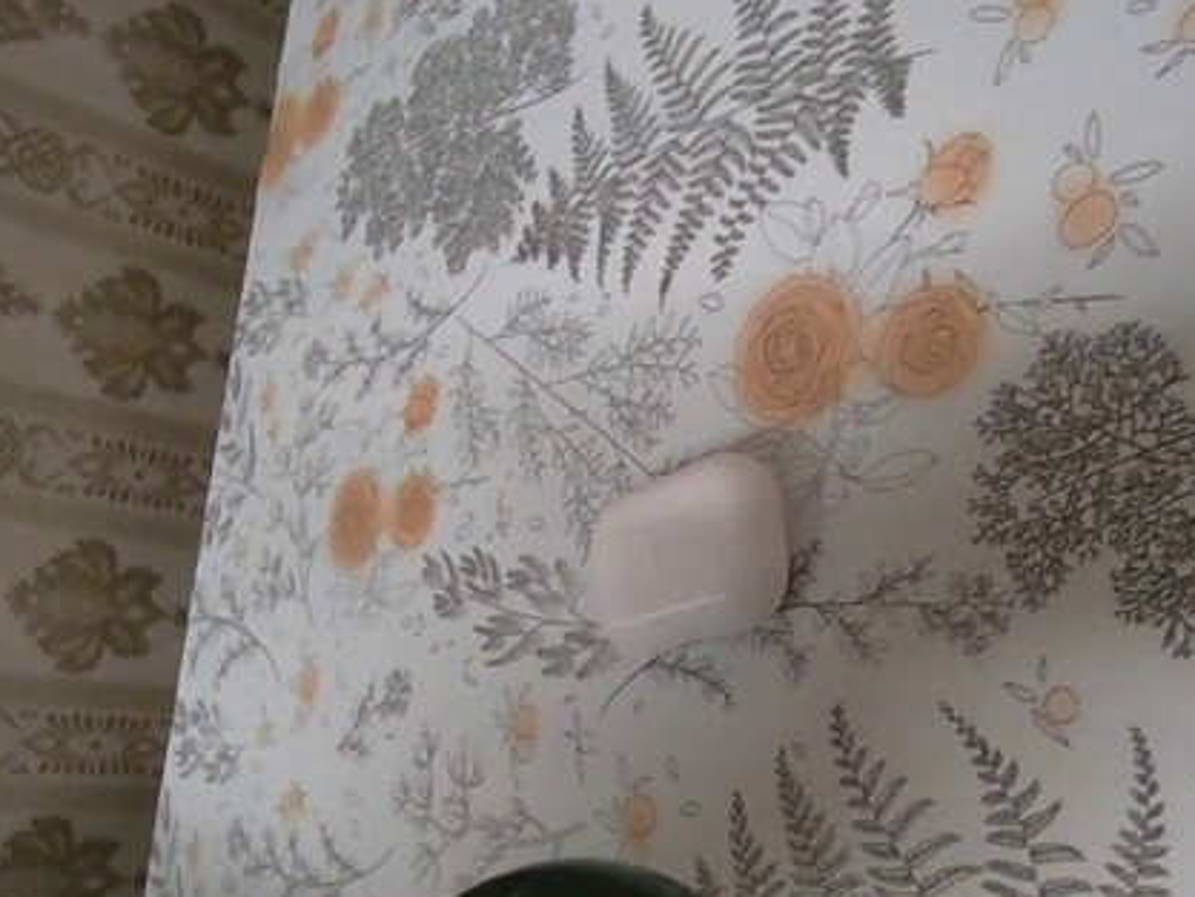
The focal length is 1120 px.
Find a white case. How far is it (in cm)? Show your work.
Location: (692, 551)
Edge pixels: (649, 481), (721, 641)
Span in the image = √((721 − 649)² + (641 − 481)²) = 175 px
Actual span ≈ 4.5 cm
Depth = focal length × actual span ÷ span in the image = 1120 × 4.5 ÷ 175 = 28.8 cm
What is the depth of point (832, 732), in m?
0.264
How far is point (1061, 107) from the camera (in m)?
0.243
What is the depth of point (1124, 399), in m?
0.225
